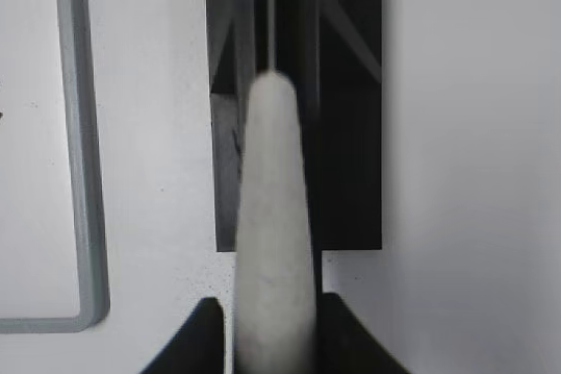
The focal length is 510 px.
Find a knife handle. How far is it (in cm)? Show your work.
Position in the image: (274, 259)
Opposite edges: (234, 284), (314, 284)
Apparent size = 314 - 234 = 80 px
Physical size ≈ 1.6 cm
Depth = focal length × physical size / apparent size = 510 × 1.6 / 80 = 10.2 cm
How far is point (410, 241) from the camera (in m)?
0.240
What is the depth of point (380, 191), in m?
0.234
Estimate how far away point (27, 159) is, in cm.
24.2
